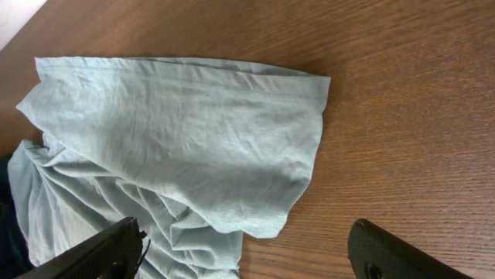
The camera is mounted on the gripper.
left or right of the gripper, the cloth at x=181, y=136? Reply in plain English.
Measured against the claw, the cloth lies left.
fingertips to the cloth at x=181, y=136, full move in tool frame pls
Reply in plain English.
You'd move 7.0 cm left, 3.9 cm down and 17.7 cm forward.
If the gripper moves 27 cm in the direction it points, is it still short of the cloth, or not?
no
